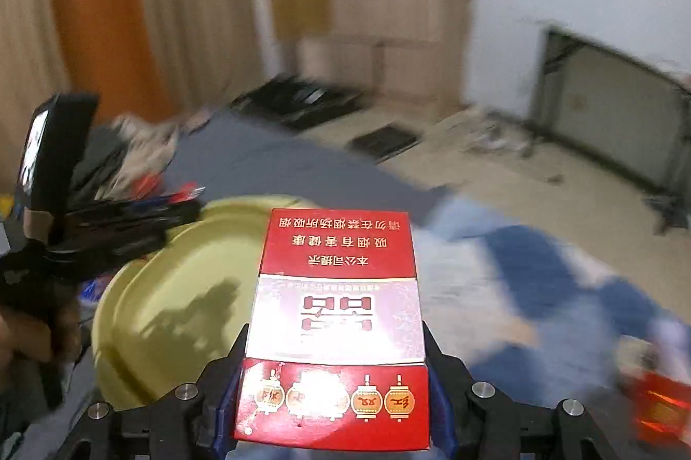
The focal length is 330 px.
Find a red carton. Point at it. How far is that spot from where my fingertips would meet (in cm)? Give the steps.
Where the fingertips would meet: at (336, 339), depth ≈ 12.9 cm
Red carton: at (334, 367), depth ≈ 8.9 cm
Ahead = object depth − fingertip depth = 8.9 − 12.9 = -4.0 cm
Right of the fingertips ≈ -0.1 cm
Down from the fingertips ≈ -0.3 cm
Total distance = √(ahead² + right² + down²) = √((-4.0)² + (-0.1)² + (-0.3)²) = 4.0 cm
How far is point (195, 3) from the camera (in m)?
1.27
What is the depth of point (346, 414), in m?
0.08
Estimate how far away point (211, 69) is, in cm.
161.0
